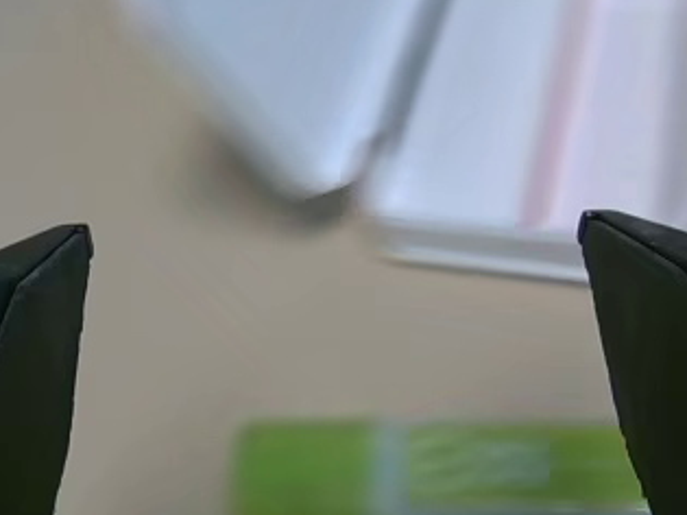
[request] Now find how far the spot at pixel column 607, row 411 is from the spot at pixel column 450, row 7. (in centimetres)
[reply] Somewhere around 16.5 centimeters.
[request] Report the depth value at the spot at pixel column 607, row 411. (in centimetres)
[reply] Estimated at 20.4 centimeters.
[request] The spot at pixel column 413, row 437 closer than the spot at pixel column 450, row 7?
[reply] Yes.
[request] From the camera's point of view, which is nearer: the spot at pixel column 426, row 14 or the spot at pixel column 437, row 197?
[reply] The nearer one is the spot at pixel column 437, row 197.
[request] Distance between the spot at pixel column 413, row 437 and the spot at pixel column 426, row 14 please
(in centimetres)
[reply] Close to 16.5 centimeters.
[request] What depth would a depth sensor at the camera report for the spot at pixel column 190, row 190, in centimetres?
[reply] Estimated at 28.2 centimeters.
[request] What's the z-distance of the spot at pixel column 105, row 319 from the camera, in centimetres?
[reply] Looks like 25.4 centimeters.
